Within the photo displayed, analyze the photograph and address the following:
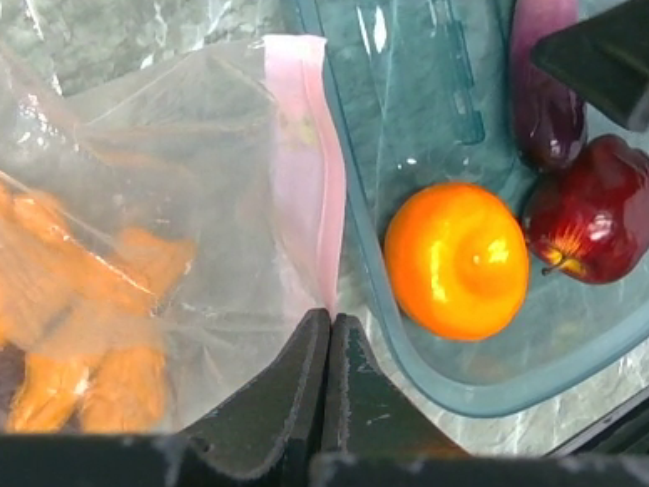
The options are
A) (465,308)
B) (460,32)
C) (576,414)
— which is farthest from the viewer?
(576,414)

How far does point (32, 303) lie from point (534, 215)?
280mm

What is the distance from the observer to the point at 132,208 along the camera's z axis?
306 millimetres

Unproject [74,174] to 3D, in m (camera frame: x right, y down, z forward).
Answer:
(-0.110, -0.030, 0.295)

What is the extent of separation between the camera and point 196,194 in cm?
31.9

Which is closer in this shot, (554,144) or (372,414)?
(372,414)

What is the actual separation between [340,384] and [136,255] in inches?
8.11

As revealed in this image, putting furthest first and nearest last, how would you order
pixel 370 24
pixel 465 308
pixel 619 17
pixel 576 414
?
pixel 576 414, pixel 370 24, pixel 465 308, pixel 619 17

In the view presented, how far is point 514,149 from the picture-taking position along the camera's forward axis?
1.359ft

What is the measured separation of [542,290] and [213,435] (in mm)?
391

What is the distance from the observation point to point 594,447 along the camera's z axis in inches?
18.23

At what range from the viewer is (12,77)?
286mm

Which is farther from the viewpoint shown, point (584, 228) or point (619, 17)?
point (584, 228)

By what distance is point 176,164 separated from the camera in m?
0.316

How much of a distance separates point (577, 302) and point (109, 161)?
0.323 meters

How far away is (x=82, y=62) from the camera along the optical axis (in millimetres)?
300

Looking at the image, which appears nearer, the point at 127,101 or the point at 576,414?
the point at 127,101

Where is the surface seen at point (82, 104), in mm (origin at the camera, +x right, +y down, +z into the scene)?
(-108, -62, 300)

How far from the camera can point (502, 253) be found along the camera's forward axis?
0.339m

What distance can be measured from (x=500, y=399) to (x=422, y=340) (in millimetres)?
75

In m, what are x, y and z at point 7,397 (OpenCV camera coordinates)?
(-0.125, 0.061, 0.263)

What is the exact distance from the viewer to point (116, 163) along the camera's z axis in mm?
304

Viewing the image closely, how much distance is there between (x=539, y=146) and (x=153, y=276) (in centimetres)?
22.4
